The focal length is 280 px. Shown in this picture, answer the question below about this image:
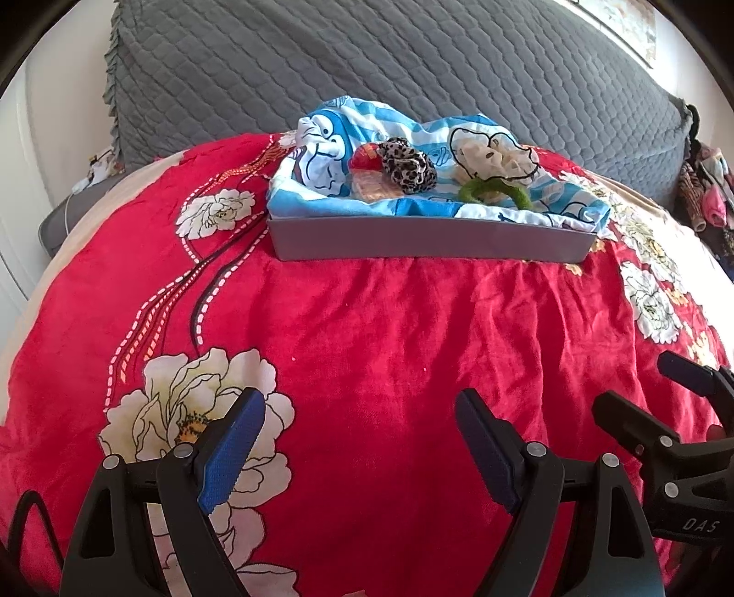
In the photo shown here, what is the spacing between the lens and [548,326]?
168 mm

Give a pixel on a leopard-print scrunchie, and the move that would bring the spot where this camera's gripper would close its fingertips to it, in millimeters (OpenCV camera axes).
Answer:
(408, 168), offset (39, -157, 81)

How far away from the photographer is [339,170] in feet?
1.031

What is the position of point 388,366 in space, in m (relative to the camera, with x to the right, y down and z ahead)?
(0.015, 0.029, 0.160)

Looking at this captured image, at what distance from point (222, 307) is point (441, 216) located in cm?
17.0

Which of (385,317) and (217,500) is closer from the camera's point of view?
(217,500)

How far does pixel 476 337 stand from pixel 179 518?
0.170m

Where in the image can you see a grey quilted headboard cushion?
[367,59]

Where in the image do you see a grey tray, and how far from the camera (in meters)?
(431, 238), 0.208 meters

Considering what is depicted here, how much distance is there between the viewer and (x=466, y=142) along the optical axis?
0.238 meters

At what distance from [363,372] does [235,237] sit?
0.169 metres

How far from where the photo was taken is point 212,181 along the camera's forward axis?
0.285 metres

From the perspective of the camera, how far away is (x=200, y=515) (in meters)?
0.046

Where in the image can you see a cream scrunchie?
(495, 158)

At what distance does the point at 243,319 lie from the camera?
0.589 ft

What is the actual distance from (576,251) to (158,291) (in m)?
0.369

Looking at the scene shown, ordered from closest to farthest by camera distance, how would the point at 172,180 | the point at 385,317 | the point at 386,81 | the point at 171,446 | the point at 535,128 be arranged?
the point at 171,446 < the point at 385,317 < the point at 172,180 < the point at 386,81 < the point at 535,128

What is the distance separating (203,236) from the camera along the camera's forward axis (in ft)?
0.741

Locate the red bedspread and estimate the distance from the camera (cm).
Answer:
(367, 331), 17.5 cm

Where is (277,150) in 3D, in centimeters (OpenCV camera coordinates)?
(-13.2, -25.4, 37.2)

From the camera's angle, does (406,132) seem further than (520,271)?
Yes

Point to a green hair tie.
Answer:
(495, 185)

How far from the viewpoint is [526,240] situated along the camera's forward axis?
205 mm
